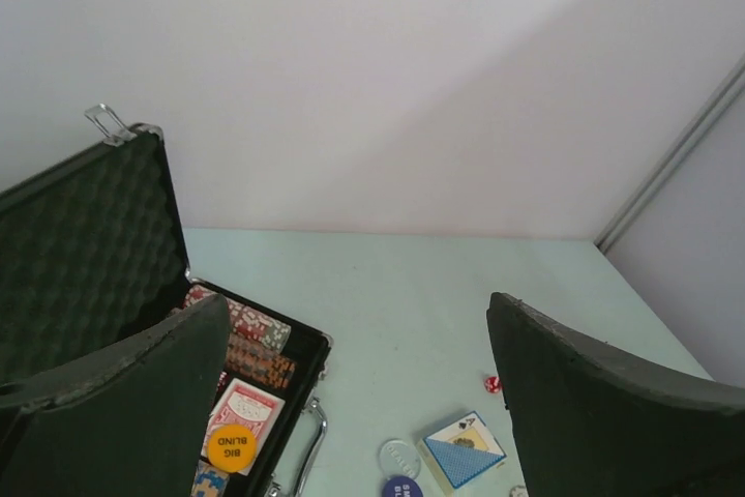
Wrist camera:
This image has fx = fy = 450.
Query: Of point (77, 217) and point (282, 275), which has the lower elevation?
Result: point (282, 275)
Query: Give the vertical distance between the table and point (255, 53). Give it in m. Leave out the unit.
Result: 0.283
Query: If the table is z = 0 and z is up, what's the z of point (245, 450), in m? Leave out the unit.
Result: 0.031
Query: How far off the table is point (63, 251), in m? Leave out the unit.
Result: 0.173
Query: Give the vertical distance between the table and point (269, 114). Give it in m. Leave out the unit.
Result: 0.202
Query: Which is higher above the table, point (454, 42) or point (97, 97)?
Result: point (454, 42)
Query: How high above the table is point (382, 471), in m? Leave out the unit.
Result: 0.000
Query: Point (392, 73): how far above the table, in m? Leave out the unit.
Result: 0.289
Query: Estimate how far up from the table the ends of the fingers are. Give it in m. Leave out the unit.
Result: 0.388
